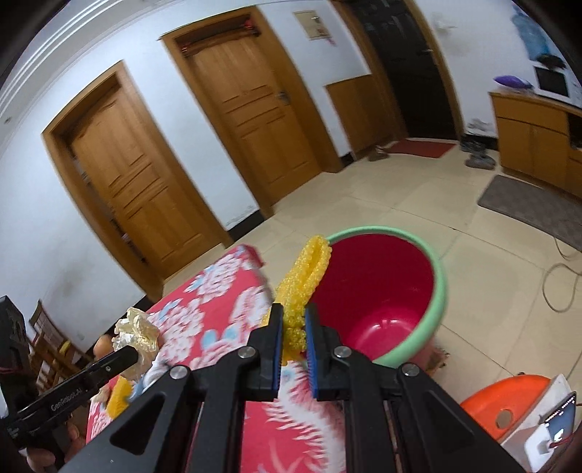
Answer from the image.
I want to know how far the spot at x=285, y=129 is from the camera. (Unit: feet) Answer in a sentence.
It's about 6.6 feet away.
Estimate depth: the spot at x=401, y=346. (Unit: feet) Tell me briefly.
Around 0.6 feet.
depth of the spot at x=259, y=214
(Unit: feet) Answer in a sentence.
The spot at x=259, y=214 sits about 6.5 feet away.
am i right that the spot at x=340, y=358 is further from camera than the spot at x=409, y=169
No.
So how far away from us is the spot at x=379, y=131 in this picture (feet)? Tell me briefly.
Roughly 7.0 feet from the viewpoint.
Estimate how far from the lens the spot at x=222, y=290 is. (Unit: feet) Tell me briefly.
About 1.3 feet from the camera.
